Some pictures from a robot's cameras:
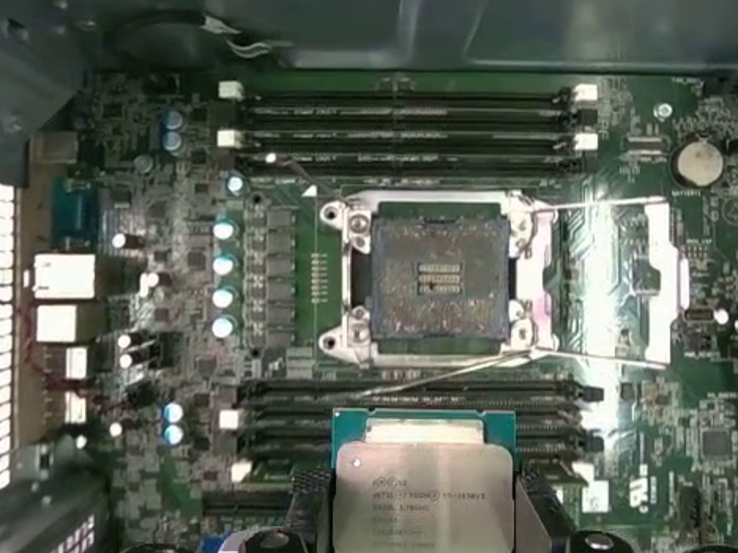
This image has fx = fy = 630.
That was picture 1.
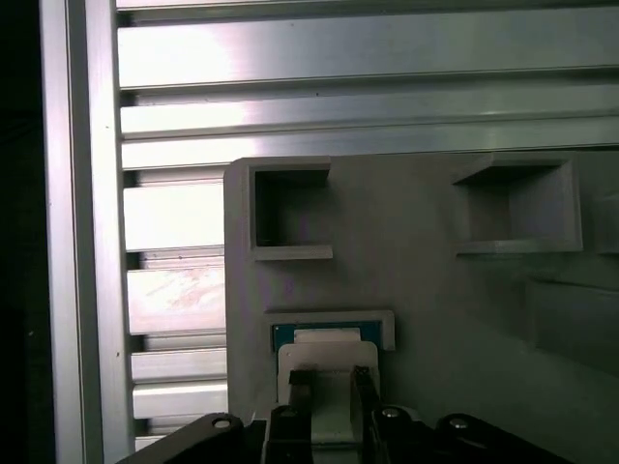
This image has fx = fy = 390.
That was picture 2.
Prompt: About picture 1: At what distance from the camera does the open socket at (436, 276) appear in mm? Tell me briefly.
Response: 269 millimetres or so.

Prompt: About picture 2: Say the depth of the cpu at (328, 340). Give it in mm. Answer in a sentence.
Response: It's about 163 millimetres away.

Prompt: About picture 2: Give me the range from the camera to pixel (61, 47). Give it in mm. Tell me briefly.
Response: 187 millimetres or so.

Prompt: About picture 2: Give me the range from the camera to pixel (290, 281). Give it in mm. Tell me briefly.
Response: Around 179 millimetres.

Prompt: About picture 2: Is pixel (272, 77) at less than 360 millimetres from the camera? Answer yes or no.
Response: yes

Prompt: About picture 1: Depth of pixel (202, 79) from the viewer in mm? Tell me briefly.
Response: Roughly 271 millimetres from the viewpoint.

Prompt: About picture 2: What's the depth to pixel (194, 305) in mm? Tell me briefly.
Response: Approximately 184 millimetres.

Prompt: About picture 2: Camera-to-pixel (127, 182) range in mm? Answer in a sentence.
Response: The depth is 188 millimetres.

